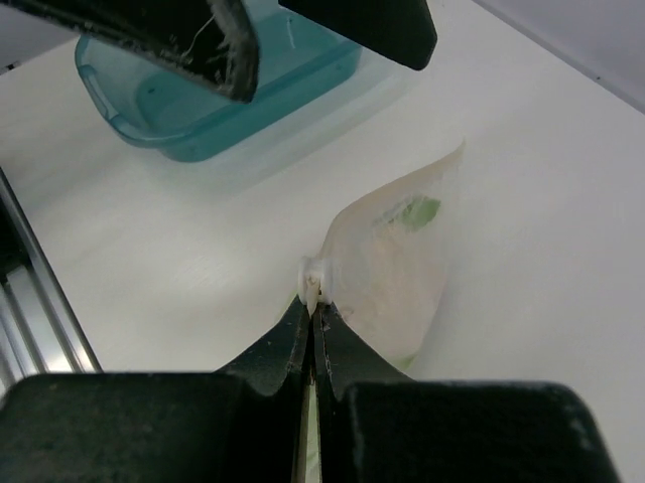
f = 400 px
Of the spot at pixel (122, 62) and the spot at pixel (503, 301), the one farther from the camera is the spot at pixel (122, 62).
The camera is separated from the spot at pixel (338, 263) by 42.7 cm.
The vector from the spot at pixel (338, 263) to the spot at pixel (550, 52) has a length of 45.2 cm.
Taking depth into account, the spot at pixel (470, 270) and the spot at pixel (503, 301) are 4.6 cm apart.
The straight-line distance between the spot at pixel (165, 25) and the spot at pixel (122, 62) is 54.4 cm.
Along the camera's viewing axis, the spot at pixel (470, 270) is 42.5 cm out.
Seen from the camera, the spot at pixel (550, 52) lies at a depth of 56.3 cm.
The camera is separated from the spot at pixel (165, 25) by 8.5 cm.
